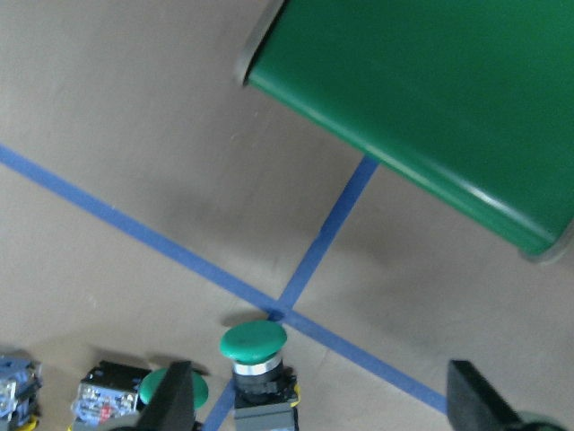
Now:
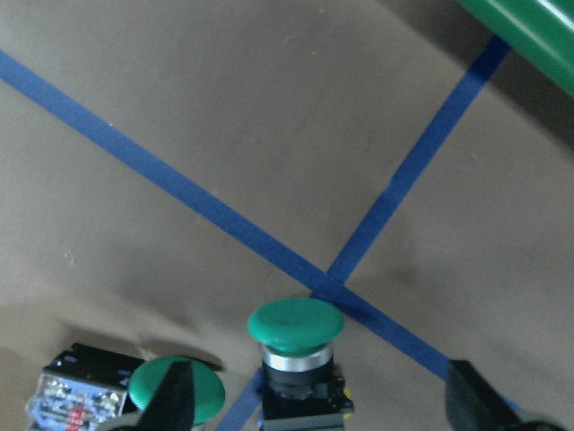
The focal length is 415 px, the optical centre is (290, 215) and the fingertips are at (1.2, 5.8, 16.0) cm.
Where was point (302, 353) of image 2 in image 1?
[257, 361]
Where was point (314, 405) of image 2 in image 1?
[269, 397]
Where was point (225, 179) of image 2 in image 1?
[198, 238]
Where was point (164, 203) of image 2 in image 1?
[156, 258]
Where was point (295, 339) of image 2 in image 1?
[251, 352]
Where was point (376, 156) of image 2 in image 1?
[306, 215]
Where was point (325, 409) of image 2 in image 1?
[277, 400]
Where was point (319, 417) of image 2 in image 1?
[274, 405]
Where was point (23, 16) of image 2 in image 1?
[47, 139]
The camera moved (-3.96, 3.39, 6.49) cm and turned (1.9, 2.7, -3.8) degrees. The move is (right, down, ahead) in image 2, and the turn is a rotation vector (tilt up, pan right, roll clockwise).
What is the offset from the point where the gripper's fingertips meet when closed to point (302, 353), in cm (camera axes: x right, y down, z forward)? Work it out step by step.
Match in image 1: (257, 361)
Lens distortion: small
Without the rotation = (257, 361) rotated by (-1.9, -2.7, 3.8) degrees = (226, 374)
Parallax in x = 226 − 302 = -76 px
Pixels from centre = 226 − 290 = -64 px
Depth = (focal length × move right − pixels from centre × move ahead) / parallax = (415 × (-3.96) − (-64) × 6.49) / (-76) = (-1643.4 − (-415.36)) / (-76) = -1228.04 / (-76) = 16.2 cm
Right of the camera = (x − centre x) × depth / focal length = (302 − 290) × 16.2 / 415 = 0.5 cm
Down from the camera = (y − centre y) × depth / focal length = (353 − 215) × 16.2 / 415 = 5.4 cm
From the fingertips = (right, down, depth) − fingertips = (0.5, 5.4, 16.2) − (1.2, 5.8, 16.0) = (-0.7, -0.4, 0.2) cm
Would the fingertips close on that exact spot? yes
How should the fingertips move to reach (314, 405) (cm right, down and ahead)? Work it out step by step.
Match in image 1: (269, 397)
Lens distortion: small
Without the rotation = (269, 397) rotated by (-1.9, -2.7, 3.8) degrees = (236, 412)
Parallax in x = 236 − 314 = -78 px
Pixels from centre = 236 − 290 = -54 px
Depth = (focal length × move right − pixels from centre × move ahead) / parallax = (415 × (-3.96) − (-54) × 6.49) / (-78) = (-1643.4 − (-350.46)) / (-78) = -1292.94 / (-78) = 16.6 cm
Right of the camera = (x − centre x) × depth / focal length = (314 − 290) × 16.6 / 415 = 1.0 cm
Down from the camera = (y − centre y) × depth / focal length = (405 − 215) × 16.6 / 415 = 7.6 cm
From the fingertips = (right, down, depth) − fingertips = (1.0, 7.6, 16.6) − (1.2, 5.8, 16.0) = (-0.2, 1.8, 0.6) cm
Would the fingertips close on that exact spot? maybe
